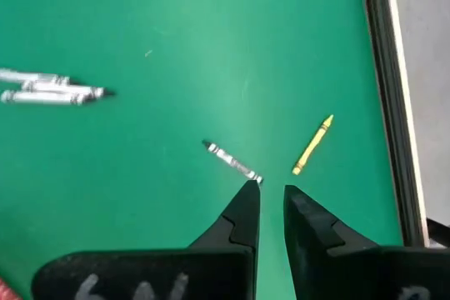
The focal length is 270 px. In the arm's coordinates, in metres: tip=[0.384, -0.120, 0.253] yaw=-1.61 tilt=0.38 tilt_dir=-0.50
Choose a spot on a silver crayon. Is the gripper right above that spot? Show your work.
Silver crayon: pixel (233, 162)
Where the gripper would land: (222, 163)
Offset right in the image ~ 0.013 m
Offset up in the image ~ 0.002 m
Image right, in the arm's axes = (cos(yaw), sin(yaw)) = (cos(-1.61), sin(-1.61)) = (-0.039, -0.999)
Image up, in the arm's axes = (-sin(yaw), cos(yaw)) = (0.999, -0.039)
Move = offset right * image right + offset up * image up = 0.013 * (-0.039, -0.999) + 0.002 * (0.999, -0.039) = (0.001, -0.013) m
Target = tip + move = (0.384, -0.120) + (0.001, -0.013) = (0.385, -0.133) m
Distance to move = sqrt(0.001**2 + (-0.013)**2) = 0.013 m
Lined up (within 0.02 m)? 0.013 < 0.02, so yes
